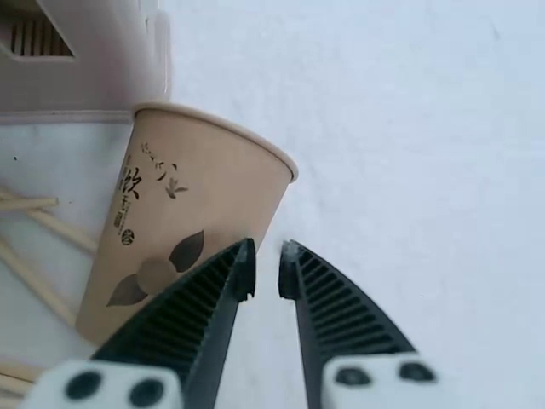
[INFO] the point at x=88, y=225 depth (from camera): 7.6 inches
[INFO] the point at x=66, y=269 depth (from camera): 7.4 inches
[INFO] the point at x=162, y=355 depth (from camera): 3.2 inches
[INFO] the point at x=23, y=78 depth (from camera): 6.2 inches
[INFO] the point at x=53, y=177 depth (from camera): 7.7 inches
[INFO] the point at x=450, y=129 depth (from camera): 8.6 inches
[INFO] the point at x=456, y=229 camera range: 8.2 inches
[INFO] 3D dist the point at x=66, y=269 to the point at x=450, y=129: 8.5 inches
